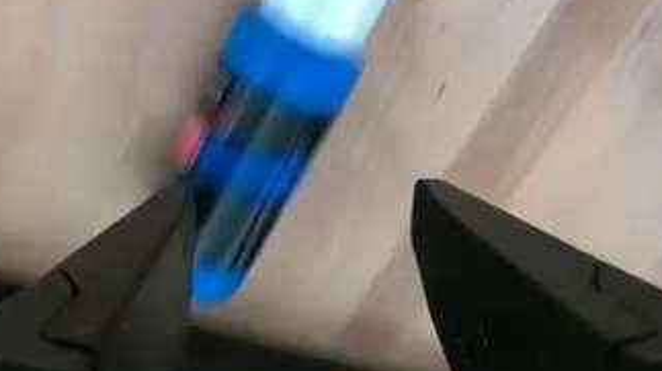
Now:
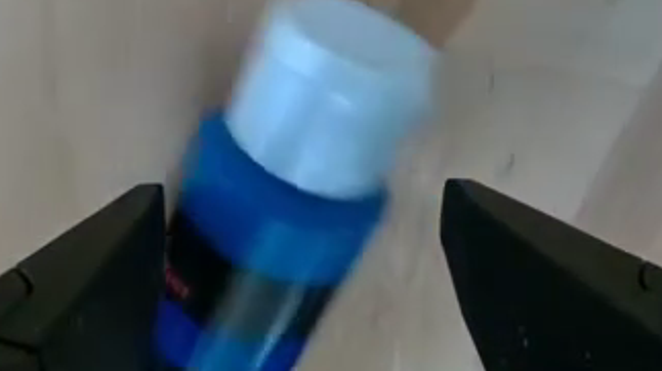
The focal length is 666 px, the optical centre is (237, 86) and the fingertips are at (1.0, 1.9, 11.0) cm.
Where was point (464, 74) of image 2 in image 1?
[429, 21]
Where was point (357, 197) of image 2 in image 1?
[349, 59]
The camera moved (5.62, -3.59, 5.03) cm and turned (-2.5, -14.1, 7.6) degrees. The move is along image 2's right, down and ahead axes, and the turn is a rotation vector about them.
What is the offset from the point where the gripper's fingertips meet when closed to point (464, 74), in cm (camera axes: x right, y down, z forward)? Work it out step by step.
Match in image 1: (429, 21)
Lens distortion: small
Corrected for the turn = (429, 21) rotated by (2.5, 14.1, -7.6) degrees = (612, -57)
Parallax in x = 612 - 464 = 148 px
Pixels from centre = 612 - 237 = 375 px
Depth = (focal length · move right - pixels from centre · move ahead) / parallax = (666 · 5.62 - 375 · 5.03) / 148 = (3742.92 - 1886.25) / 148 = 1856.67 / 148 = 12.5 cm
Right of the camera = (x - centre x) · depth / focal length = (464 - 237) · 12.5 / 666 = 4.3 cm
Down from the camera = (y - centre y) · depth / focal length = (74 - 86) · 12.5 / 666 = -0.2 cm
From the fingertips = (right, down, depth) - fingertips = (4.3, -0.2, 12.5) - (1.0, 1.9, 11.0) = (3.3, -2.1, 1.5) cm
Is that point where the fingertips would close? no
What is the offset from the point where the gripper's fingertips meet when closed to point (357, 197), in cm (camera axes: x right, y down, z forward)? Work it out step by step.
Match in image 1: (349, 59)
Lens distortion: small
Corrected for the turn = (349, 59) rotated by (2.5, 14.1, -7.6) degrees = (522, -1)
Parallax in y = -1 - 197 = -198 px
Pixels from centre = -1 - 86 = -87 px
Depth = (focal length · move down - pixels from centre · move ahead) / parallax = (666 · (-3.59) - (-87) · 5.03) / (-198) = (-2390.94 - (-437.61)) / (-198) = -1953.33 / (-198) = 9.9 cm
Right of the camera = (x - centre x) · depth / focal length = (357 - 237) · 9.9 / 666 = 1.8 cm
Down from the camera = (y - centre y) · depth / focal length = (197 - 86) · 9.9 / 666 = 1.7 cm
From the fingertips = (right, down, depth) - fingertips = (1.8, 1.7, 9.9) - (1.0, 1.9, 11.0) = (0.8, -0.2, -1.1) cm
Is that point where the fingertips would close? yes
